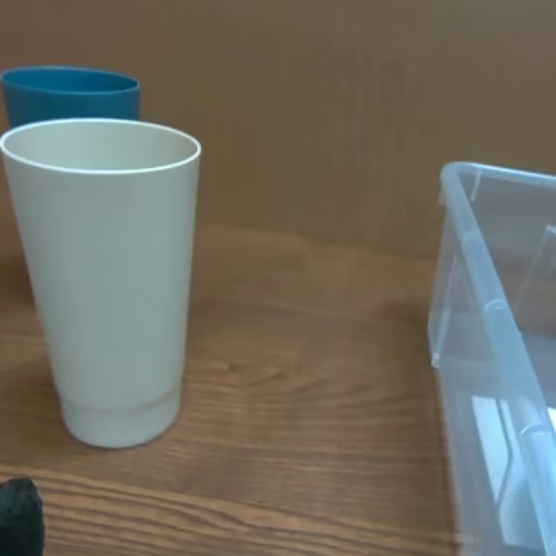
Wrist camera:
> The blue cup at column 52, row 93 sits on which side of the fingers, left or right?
Left!
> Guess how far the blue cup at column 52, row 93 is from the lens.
Roughly 34.3 cm.
